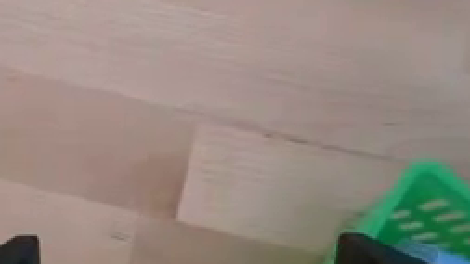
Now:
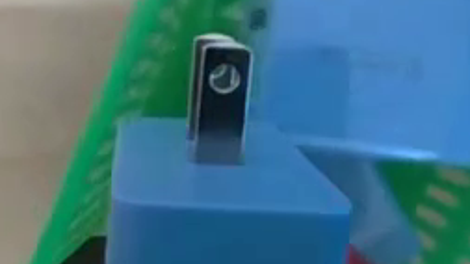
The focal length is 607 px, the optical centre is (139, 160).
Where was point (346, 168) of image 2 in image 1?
out of view
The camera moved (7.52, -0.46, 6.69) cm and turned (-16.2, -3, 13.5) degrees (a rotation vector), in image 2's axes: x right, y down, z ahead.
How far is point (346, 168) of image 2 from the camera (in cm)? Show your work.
In image 1: out of view, so can't triangulate
Depth ~ 15.4 cm
